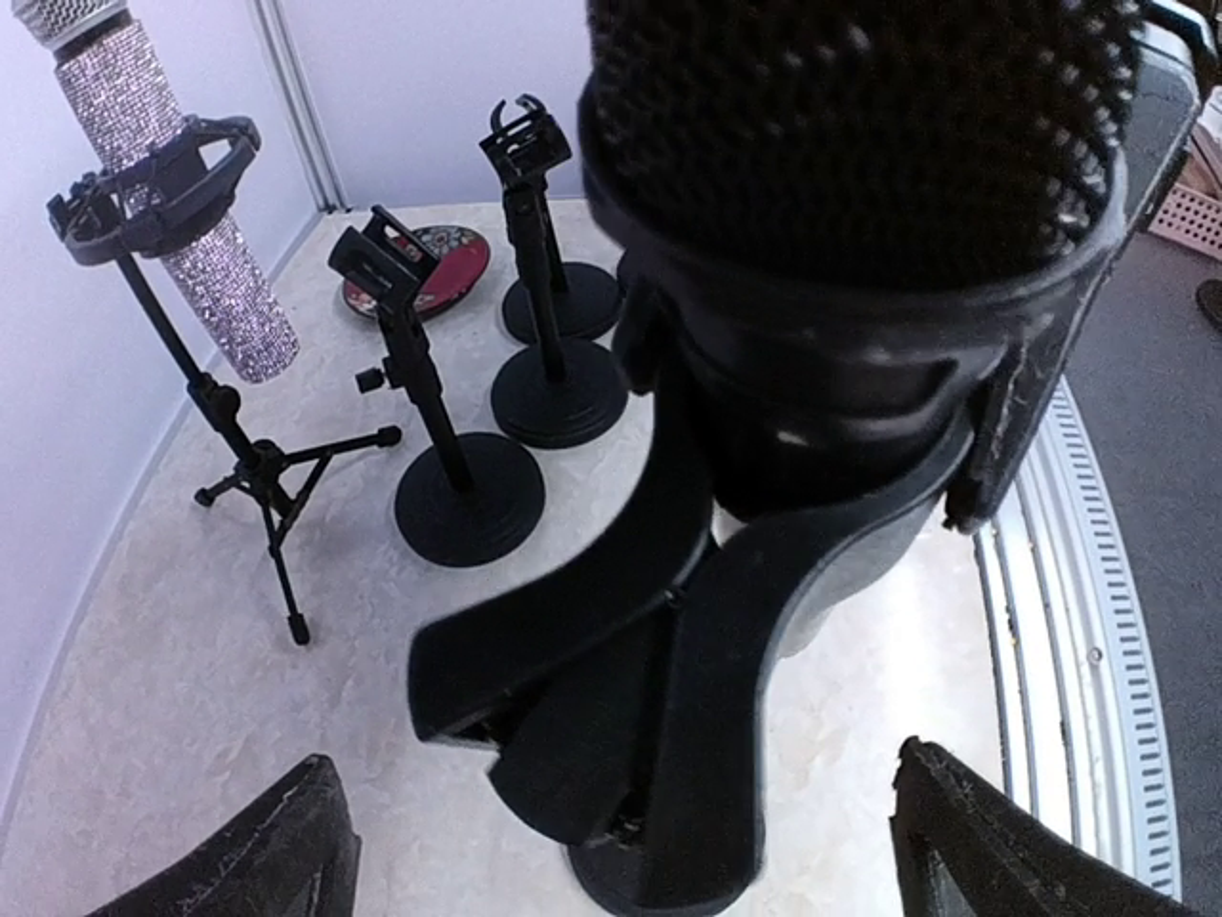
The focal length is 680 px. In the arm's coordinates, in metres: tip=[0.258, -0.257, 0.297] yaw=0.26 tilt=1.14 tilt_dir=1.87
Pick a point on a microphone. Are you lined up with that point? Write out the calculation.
Microphone: at (107, 67)
Going straight down, the gripper lands at: (672, 887)
Error right in the picture ≈ -0.180 m
Error up in the picture ≈ 0.206 m
Picture right, in the arm's axes = (cos(yaw), sin(yaw)) = (cos(0.26), sin(0.26)) = (0.966, 0.257)
Picture up, in the arm's axes = (-sin(yaw), cos(yaw)) = (-0.257, 0.966)
Move = error right × picture right + error up × picture up = -0.180 × (0.966, 0.257) + 0.206 × (-0.257, 0.966) = (-0.227, 0.153) m
Goal = tip + move = (0.258, -0.257) + (-0.227, 0.153) = (0.031, -0.104) m
Distance to move = √((-0.227)² + 0.153²) = 0.274 m
Lined up (within 0.02 m)? 0.274 ≥ 0.02, so no
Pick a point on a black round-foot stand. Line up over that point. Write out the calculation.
Black round-foot stand: at (455, 526)
Going straight down, the gripper lands at: (672, 887)
Error right in the picture ≈ -0.138 m
Error up in the picture ≈ 0.240 m
Picture right, in the arm's axes = (cos(yaw), sin(yaw)) = (cos(0.26), sin(0.26)) = (0.966, 0.257)
Picture up, in the arm's axes = (-sin(yaw), cos(yaw)) = (-0.257, 0.966)
Move = error right × picture right + error up × picture up = -0.138 × (0.966, 0.257) + 0.240 × (-0.257, 0.966) = (-0.195, 0.196) m
Goal = tip + move = (0.258, -0.257) + (-0.195, 0.196) = (0.063, -0.061) m
Distance to move = √((-0.195)² + 0.196²) = 0.276 m
Lined up before moving (within 0.02 m)? 0.276 ≥ 0.02, so no
